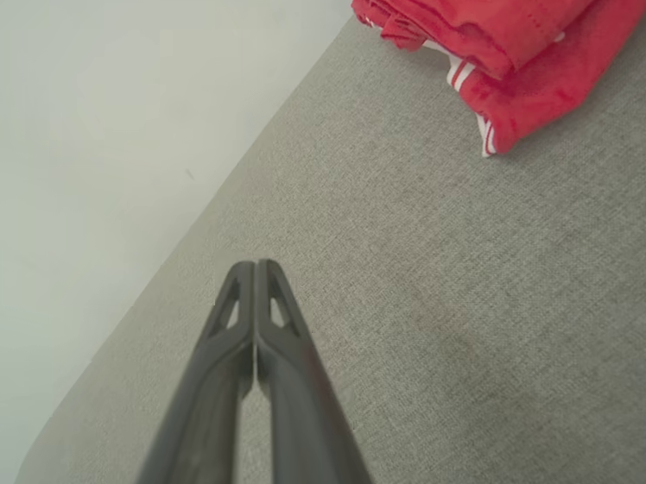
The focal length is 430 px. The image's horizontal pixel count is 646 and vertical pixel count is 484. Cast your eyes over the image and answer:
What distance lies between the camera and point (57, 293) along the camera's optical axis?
2.013ft

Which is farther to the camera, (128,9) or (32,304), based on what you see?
(32,304)

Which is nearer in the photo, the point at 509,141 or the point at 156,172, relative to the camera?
the point at 509,141

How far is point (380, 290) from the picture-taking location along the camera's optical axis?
218mm

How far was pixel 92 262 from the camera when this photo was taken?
60.7cm

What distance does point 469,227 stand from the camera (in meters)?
0.199

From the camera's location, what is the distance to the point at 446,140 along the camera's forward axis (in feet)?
0.772

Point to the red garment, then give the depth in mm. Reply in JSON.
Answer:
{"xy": [530, 14], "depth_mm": 166}

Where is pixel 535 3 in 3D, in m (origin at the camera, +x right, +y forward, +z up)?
(0.077, 0.167, 0.087)

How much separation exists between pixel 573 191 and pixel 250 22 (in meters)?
0.467

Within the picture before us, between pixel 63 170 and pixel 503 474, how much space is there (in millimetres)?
595

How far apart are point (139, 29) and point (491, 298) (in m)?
0.510

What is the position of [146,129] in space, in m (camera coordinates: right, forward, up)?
(-0.234, 0.545, 0.150)

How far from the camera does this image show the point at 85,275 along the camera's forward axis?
24.10 inches

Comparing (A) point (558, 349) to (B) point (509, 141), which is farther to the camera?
(B) point (509, 141)

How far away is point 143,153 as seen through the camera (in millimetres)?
557

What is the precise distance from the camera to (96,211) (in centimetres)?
57.5
